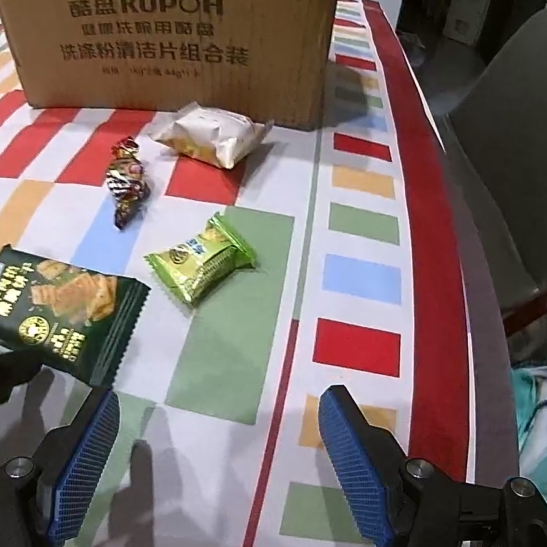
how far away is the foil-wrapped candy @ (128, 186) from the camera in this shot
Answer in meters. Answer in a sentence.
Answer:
The camera sees the foil-wrapped candy @ (128, 186) at a depth of 0.197 meters.
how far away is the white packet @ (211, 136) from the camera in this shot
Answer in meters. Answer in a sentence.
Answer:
The camera sees the white packet @ (211, 136) at a depth of 0.206 meters.
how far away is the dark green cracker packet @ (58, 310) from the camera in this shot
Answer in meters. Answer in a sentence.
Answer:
The camera sees the dark green cracker packet @ (58, 310) at a depth of 0.162 meters.
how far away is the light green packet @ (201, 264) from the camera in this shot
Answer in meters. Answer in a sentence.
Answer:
The camera sees the light green packet @ (201, 264) at a depth of 0.171 meters.
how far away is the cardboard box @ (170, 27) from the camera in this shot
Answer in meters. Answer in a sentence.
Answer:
The camera sees the cardboard box @ (170, 27) at a depth of 0.194 meters.
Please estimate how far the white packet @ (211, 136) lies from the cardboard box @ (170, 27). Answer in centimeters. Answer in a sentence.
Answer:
The direct distance between the white packet @ (211, 136) and the cardboard box @ (170, 27) works out to 7.8 centimeters.
